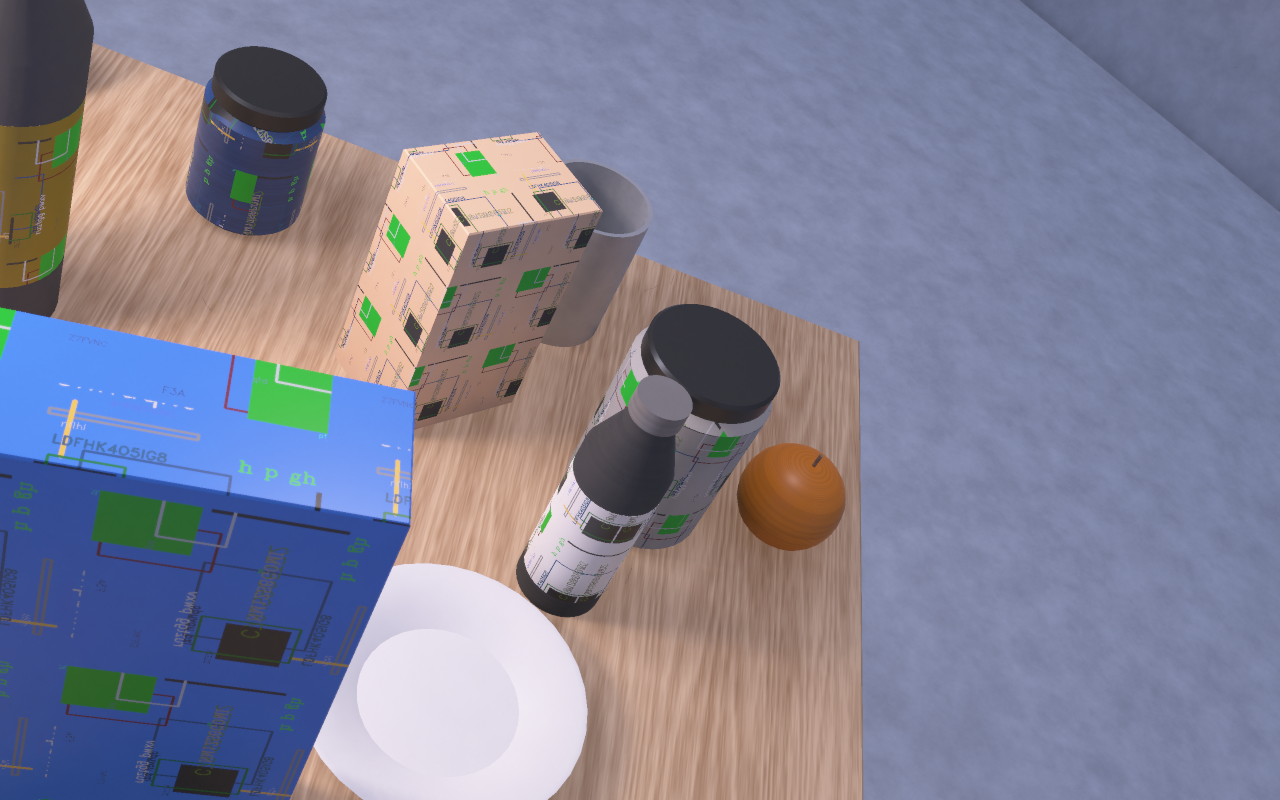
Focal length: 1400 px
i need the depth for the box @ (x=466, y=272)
0.746 m.
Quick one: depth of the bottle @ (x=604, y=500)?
0.721 m.
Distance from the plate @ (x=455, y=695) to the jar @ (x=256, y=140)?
0.355 m.
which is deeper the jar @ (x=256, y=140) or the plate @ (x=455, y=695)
The jar.
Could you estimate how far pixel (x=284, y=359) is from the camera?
0.841 m.
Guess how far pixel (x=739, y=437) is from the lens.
0.778 m.
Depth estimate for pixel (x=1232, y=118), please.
3.052 m.
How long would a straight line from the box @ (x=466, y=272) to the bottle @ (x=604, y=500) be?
0.143 m.
